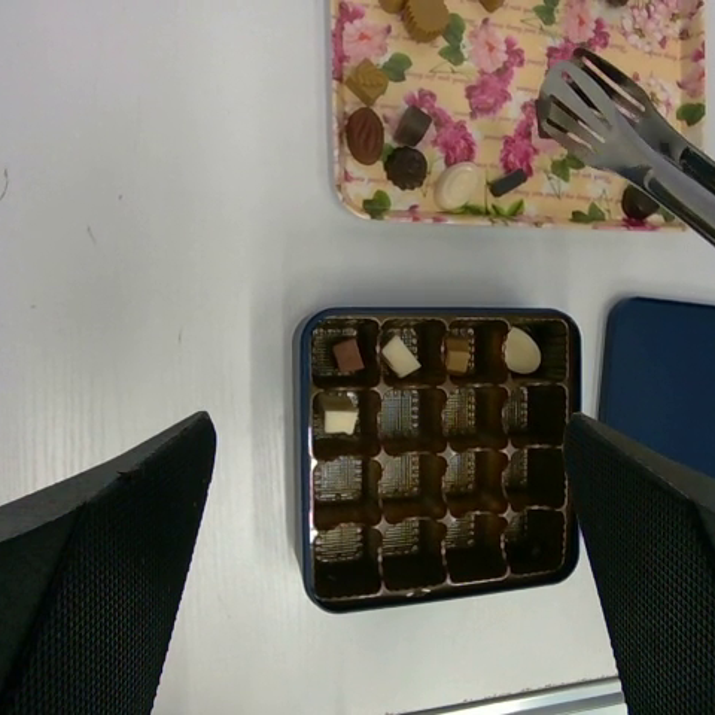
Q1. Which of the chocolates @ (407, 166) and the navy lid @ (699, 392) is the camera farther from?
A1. The navy lid.

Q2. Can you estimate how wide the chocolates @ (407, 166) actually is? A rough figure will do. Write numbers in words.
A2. Three centimetres.

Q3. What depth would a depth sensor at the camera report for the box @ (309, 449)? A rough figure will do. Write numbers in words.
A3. Thirty-four centimetres.

